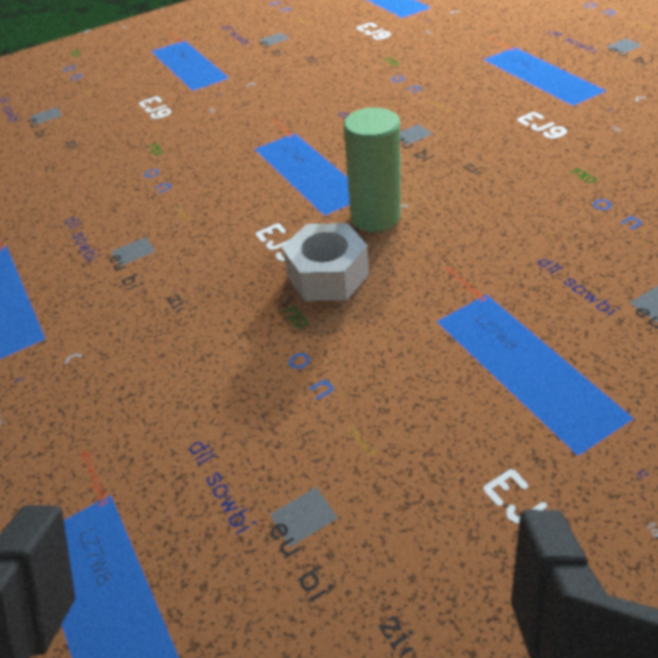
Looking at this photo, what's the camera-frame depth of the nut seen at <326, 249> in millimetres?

296 mm

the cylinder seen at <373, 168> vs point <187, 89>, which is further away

point <187, 89>

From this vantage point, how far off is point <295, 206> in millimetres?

332 mm

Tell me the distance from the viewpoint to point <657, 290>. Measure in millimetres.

271 mm

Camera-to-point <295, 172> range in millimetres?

353 mm

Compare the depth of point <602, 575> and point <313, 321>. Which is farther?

point <313, 321>

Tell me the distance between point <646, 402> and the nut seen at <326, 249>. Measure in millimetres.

145 mm

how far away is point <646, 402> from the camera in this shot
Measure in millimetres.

234 mm

